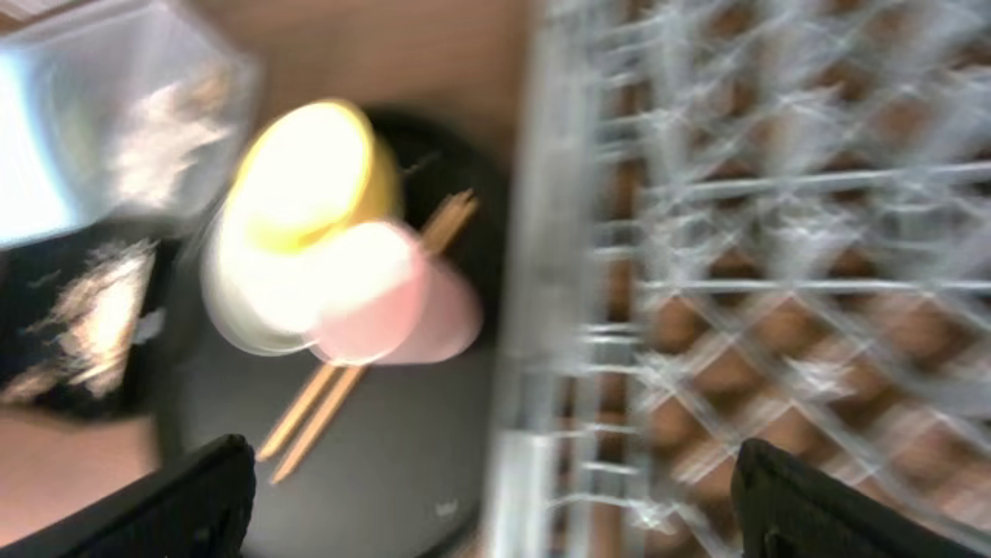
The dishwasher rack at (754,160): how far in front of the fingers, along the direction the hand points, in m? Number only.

0.201

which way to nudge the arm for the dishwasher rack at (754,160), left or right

right

